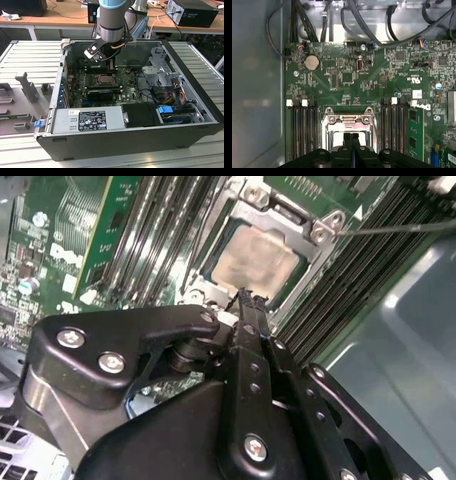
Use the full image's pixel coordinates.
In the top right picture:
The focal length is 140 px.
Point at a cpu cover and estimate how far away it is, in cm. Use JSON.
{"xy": [349, 119], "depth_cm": 18.7}
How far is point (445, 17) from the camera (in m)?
0.171
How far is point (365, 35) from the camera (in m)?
0.207
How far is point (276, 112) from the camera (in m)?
0.178
